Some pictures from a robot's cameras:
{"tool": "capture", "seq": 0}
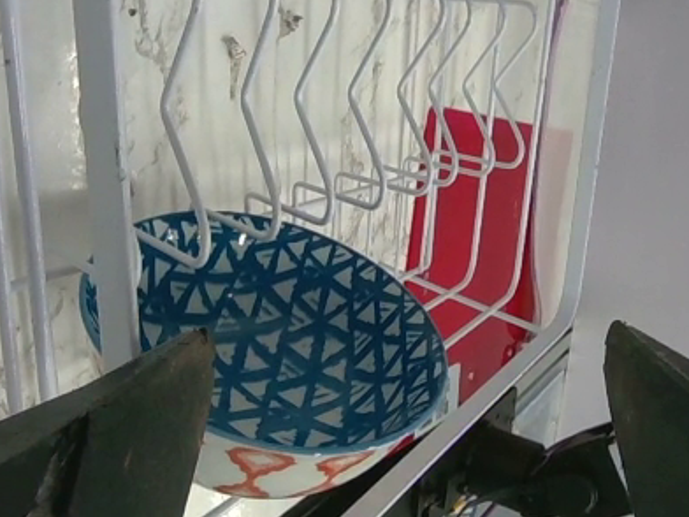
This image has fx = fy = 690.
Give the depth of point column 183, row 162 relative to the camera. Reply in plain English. The camera's distance to point column 183, row 162 comes out to 0.225 m.
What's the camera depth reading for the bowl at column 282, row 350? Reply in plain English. The bowl at column 282, row 350 appears at a camera distance of 0.270 m.
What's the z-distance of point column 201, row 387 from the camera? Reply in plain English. Point column 201, row 387 appears at a camera distance of 0.146 m.
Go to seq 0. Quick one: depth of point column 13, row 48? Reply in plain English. From where the picture was taken, point column 13, row 48 is about 0.217 m away.
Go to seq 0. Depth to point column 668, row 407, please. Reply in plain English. Point column 668, row 407 sits 0.105 m from the camera.
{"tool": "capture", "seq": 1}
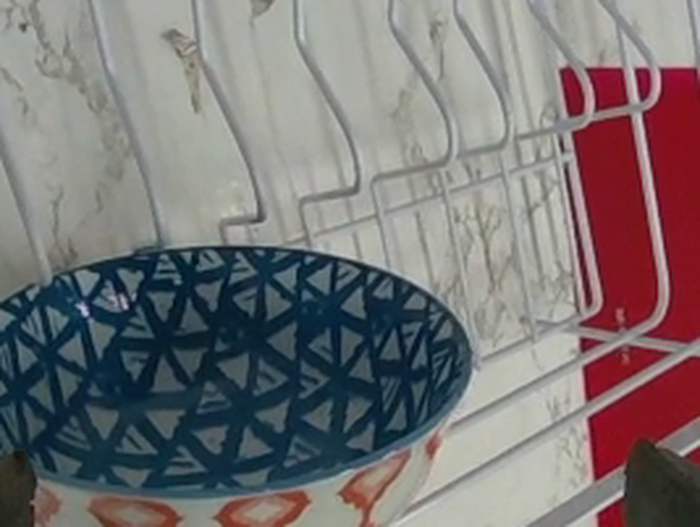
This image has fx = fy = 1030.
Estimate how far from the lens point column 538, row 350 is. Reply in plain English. Relative to the camera, point column 538, row 350 sits at a depth of 0.421 m.
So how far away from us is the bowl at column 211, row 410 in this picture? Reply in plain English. The distance from the camera to the bowl at column 211, row 410 is 0.280 m.
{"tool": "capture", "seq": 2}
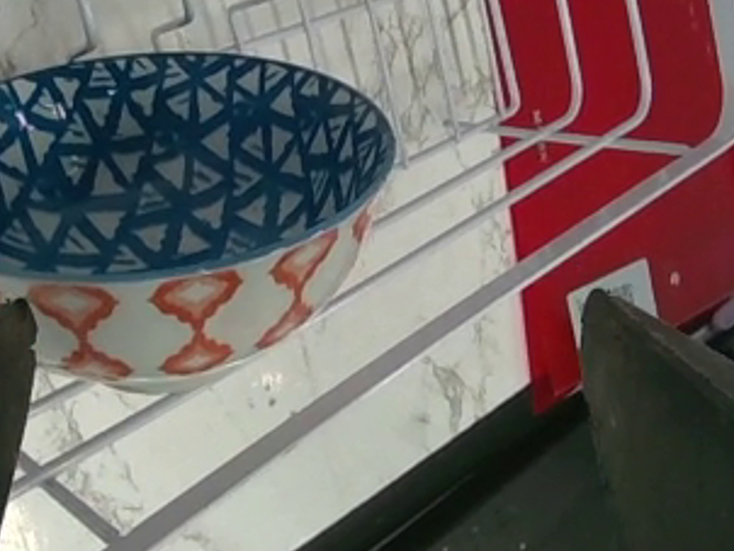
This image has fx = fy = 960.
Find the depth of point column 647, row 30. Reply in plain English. The estimated depth of point column 647, row 30 from the camera is 0.510 m.
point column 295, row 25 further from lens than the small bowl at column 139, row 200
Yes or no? Yes
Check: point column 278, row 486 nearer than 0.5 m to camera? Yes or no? Yes
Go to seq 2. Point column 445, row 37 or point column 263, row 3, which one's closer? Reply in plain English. Between point column 445, row 37 and point column 263, row 3, the nearer to the camera turns out to be point column 263, row 3.
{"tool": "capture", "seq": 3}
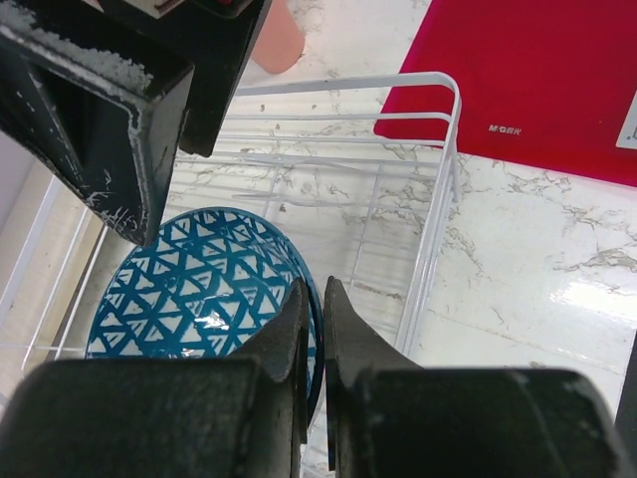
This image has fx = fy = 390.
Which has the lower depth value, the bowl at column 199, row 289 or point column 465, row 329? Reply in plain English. Checking the bowl at column 199, row 289 against point column 465, row 329, the one with less depth is the bowl at column 199, row 289.
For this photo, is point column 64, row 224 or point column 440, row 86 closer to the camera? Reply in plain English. Weighing point column 64, row 224 against point column 440, row 86 for camera distance, the nearer is point column 440, row 86.
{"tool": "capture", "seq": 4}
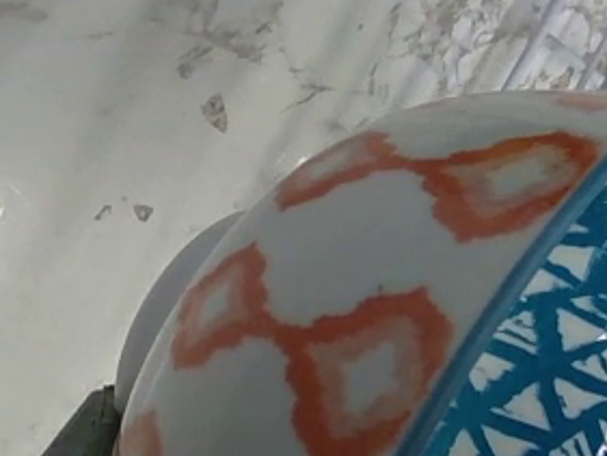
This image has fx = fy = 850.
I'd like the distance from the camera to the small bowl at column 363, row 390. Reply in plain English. The estimated depth of the small bowl at column 363, row 390 from the camera is 0.068 m.
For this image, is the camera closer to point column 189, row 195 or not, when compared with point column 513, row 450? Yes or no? No
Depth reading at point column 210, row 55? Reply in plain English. The estimated depth of point column 210, row 55 from the camera is 0.226 m.
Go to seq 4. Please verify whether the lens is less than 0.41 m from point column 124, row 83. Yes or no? Yes
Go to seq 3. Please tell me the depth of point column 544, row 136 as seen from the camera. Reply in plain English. Point column 544, row 136 appears at a camera distance of 0.299 m.
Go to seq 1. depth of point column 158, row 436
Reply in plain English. From the lens, point column 158, row 436 is about 0.273 m away.
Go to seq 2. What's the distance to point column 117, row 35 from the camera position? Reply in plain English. The photo places point column 117, row 35 at a depth of 0.300 m.
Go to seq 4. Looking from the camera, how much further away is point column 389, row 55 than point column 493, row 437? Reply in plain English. The depth offset of point column 389, row 55 relative to point column 493, row 437 is 0.100 m.
